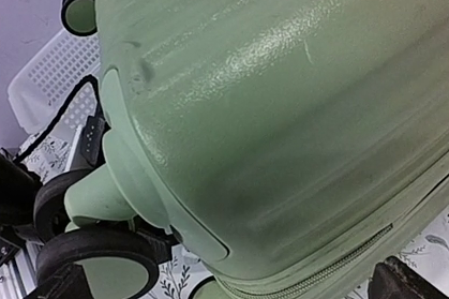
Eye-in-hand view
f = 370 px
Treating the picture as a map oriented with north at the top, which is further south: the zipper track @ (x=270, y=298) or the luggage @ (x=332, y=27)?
the zipper track
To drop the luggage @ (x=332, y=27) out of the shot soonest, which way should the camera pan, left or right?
left
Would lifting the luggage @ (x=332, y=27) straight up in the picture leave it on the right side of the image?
yes
